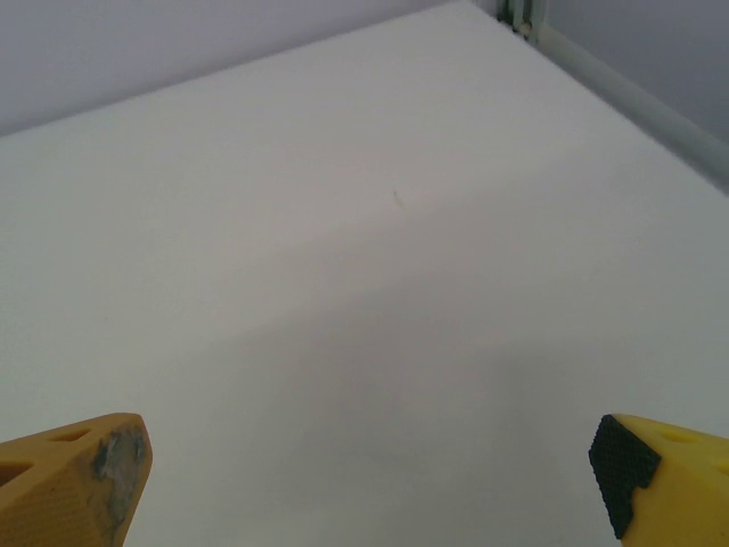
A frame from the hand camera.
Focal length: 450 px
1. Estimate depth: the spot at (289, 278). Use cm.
Approximately 24.0 cm
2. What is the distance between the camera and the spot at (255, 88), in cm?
Approximately 38.1 cm
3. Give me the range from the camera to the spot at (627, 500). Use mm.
Approximately 80 mm
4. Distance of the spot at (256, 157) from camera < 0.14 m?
Nope
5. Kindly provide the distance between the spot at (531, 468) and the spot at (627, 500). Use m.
Approximately 0.091 m
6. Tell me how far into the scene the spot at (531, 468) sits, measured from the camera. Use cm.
Approximately 16.5 cm
